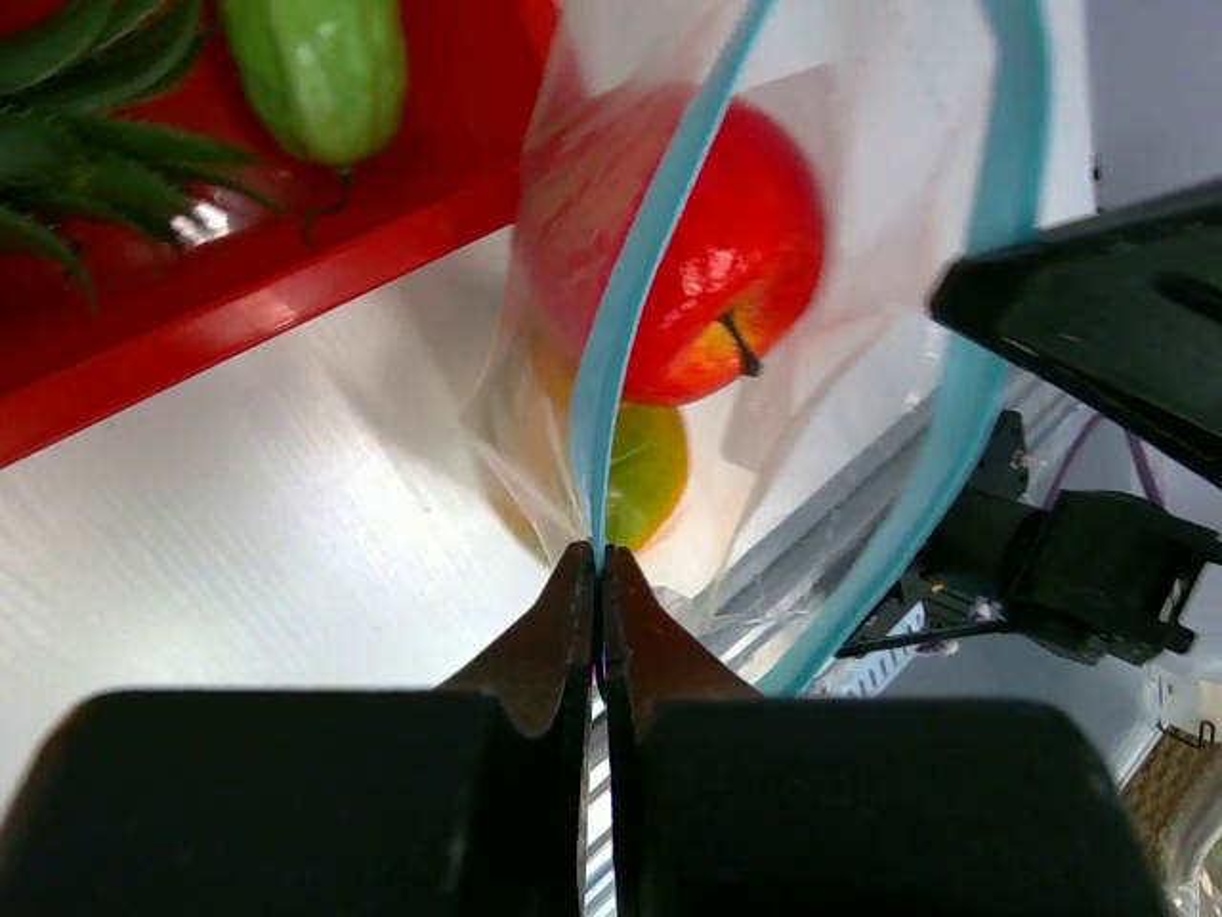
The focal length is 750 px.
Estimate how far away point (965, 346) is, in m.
0.157
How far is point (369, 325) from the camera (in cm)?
26.9
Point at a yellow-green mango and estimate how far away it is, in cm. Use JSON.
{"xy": [648, 476], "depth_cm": 24.7}
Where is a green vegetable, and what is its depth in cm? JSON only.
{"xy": [316, 65], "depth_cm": 20.0}
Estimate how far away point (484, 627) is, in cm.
32.5
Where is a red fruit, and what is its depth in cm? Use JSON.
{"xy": [736, 237], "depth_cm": 16.6}
